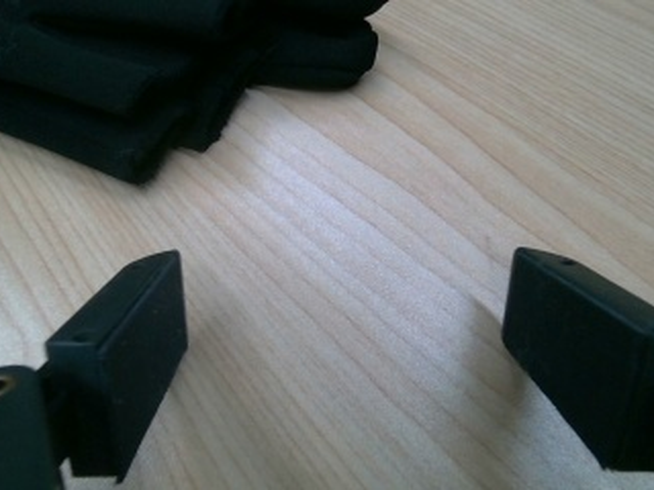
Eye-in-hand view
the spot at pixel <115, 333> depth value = 60 mm
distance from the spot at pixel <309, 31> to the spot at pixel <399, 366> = 105 mm
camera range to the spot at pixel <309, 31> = 140 mm
